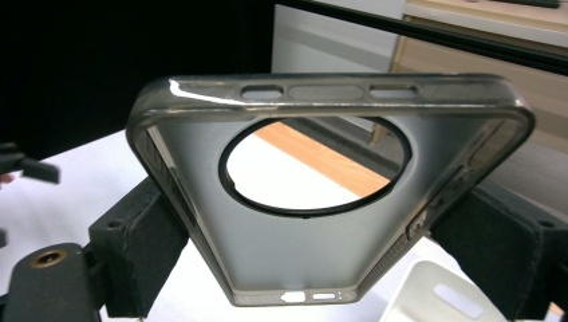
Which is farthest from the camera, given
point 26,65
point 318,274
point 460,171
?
point 26,65

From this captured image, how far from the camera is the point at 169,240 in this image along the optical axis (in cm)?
8.1

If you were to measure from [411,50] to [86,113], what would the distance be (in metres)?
1.356

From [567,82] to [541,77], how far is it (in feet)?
0.236

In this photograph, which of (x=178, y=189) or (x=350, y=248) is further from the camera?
(x=350, y=248)

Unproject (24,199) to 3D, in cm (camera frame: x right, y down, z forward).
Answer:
(-38.5, 5.7, 43.0)

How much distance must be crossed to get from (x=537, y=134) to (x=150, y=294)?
58.90 inches

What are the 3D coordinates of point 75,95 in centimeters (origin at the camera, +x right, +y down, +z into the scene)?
(-71.5, -22.3, 99.6)

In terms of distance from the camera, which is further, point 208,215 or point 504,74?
point 504,74

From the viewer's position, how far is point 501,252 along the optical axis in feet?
0.221

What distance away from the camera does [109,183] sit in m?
0.466

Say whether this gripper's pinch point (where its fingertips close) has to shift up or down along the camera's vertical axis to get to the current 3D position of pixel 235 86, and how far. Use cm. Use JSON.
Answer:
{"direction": "up", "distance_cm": 2.0}

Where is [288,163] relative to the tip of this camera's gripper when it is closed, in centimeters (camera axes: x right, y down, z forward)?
(0.1, -0.2, 41.3)

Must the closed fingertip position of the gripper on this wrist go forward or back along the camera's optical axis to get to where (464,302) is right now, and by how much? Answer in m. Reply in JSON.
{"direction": "forward", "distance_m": 0.222}

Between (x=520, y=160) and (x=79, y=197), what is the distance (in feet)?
6.424

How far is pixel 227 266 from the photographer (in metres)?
0.119

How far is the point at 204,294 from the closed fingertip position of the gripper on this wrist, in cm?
28.6

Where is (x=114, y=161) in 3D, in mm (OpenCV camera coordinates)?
(-295, 2, 507)

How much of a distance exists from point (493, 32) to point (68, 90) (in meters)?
1.456

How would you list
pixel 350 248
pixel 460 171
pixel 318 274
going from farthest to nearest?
pixel 318 274, pixel 350 248, pixel 460 171

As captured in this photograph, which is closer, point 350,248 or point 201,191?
point 201,191

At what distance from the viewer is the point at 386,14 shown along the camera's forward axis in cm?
122.6

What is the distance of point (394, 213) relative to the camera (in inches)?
3.25

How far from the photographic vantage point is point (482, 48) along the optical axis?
0.834 metres

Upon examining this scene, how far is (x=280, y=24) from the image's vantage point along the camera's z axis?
1.652 meters

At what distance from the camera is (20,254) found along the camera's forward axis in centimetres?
36.0
